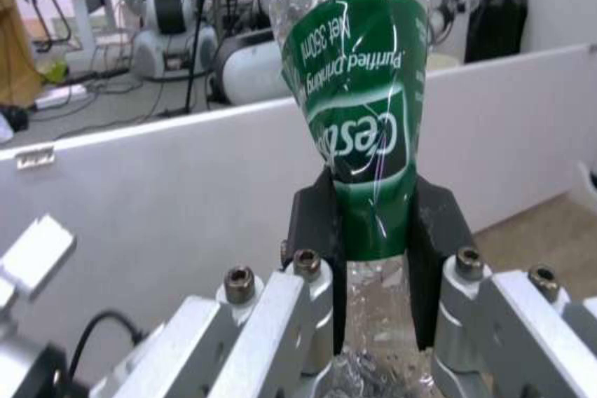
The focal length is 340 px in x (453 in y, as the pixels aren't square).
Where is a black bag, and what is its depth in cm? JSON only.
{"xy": [498, 17], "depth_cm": 146.3}
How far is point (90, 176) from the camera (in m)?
0.544
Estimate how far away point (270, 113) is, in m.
0.649
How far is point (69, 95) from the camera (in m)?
2.027
